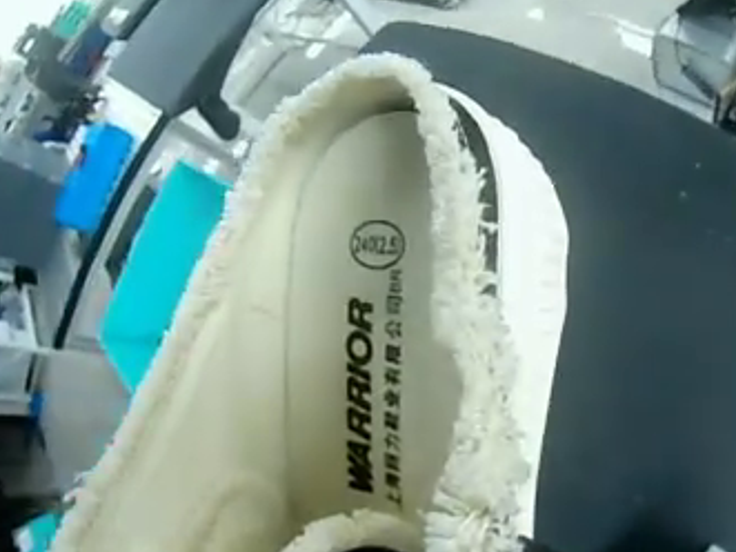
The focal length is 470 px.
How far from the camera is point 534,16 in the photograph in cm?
152.6

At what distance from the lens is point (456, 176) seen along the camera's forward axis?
0.314 ft

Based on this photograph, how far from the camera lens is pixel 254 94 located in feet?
7.340

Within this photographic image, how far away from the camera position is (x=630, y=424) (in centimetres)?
36.8

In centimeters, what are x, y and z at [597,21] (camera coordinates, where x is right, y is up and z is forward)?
(72.8, 97.3, 138.6)

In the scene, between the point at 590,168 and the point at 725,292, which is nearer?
the point at 725,292

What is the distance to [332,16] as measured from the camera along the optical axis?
215.4cm

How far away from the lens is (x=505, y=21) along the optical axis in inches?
62.31

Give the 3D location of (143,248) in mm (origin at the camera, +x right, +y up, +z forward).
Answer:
(-336, 56, 643)

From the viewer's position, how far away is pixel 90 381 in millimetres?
1485

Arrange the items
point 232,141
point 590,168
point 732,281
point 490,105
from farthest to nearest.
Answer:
point 232,141 > point 490,105 > point 590,168 > point 732,281

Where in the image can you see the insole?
[354,366]

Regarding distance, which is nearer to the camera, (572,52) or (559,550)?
(559,550)

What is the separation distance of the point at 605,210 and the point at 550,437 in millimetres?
243

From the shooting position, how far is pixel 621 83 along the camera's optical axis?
482 mm

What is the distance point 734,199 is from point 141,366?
0.770 metres

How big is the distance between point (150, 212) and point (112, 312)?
0.500ft

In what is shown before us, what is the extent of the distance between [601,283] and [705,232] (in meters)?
0.124
